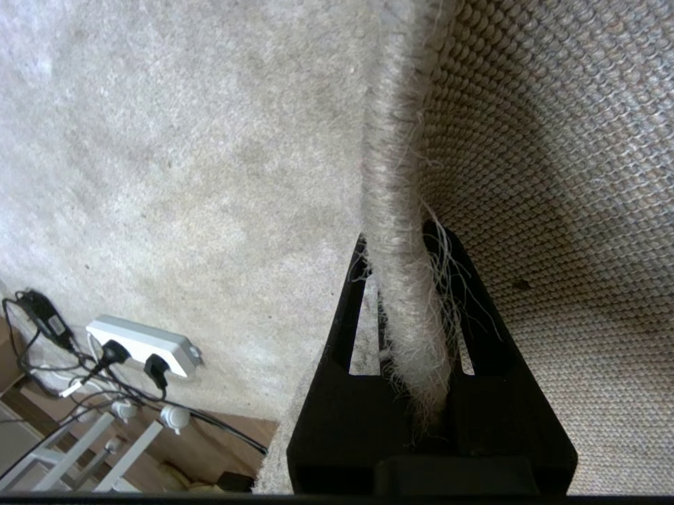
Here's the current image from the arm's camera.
Along the camera's viewing axis, pixel (147, 399) is 92 centimeters out.
Taking pixel (347, 40) as the reference, the white power strip located at (142, 343) is farther away by 40 centimeters.
The photo places pixel (166, 440) at a depth of 114 centimeters.
Pixel (64, 195) and the white power strip located at (142, 343) sit about 23 centimeters from each other.
Going straight from pixel (207, 212) to pixel (166, 440) covers 92 centimeters.
The z-distance from the camera to pixel (207, 212) is 43 centimeters.
The range from the camera to pixel (35, 270) is 75 centimeters.
